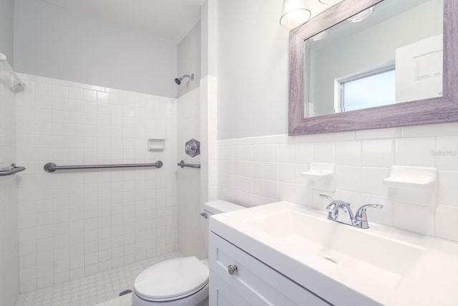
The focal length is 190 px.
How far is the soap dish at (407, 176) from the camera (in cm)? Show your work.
Edge pixels: (384, 178), (436, 180)
Physical span ≈ 16.7 cm
Apparent span = √((436 - 384)² + (180 - 178)²) = 52 px
Distance = focal length × physical span / apparent span = 190 × 16.7 / 52 = 61.0 cm
